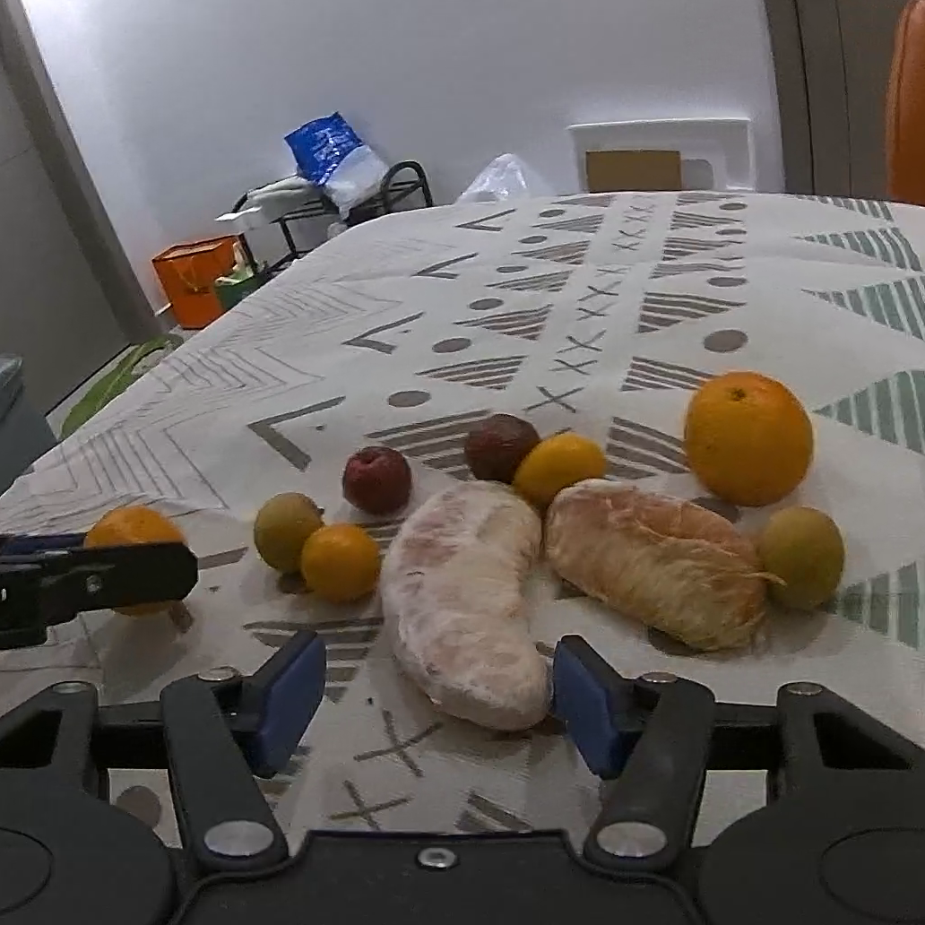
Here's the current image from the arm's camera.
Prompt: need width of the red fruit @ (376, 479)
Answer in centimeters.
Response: 2.5 centimeters

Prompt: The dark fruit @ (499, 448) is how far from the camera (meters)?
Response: 0.220 meters

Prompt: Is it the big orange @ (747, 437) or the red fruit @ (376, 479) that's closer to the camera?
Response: the big orange

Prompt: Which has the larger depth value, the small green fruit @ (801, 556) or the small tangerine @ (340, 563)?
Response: the small tangerine

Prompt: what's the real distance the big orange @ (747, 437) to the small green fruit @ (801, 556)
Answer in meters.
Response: 0.041 meters

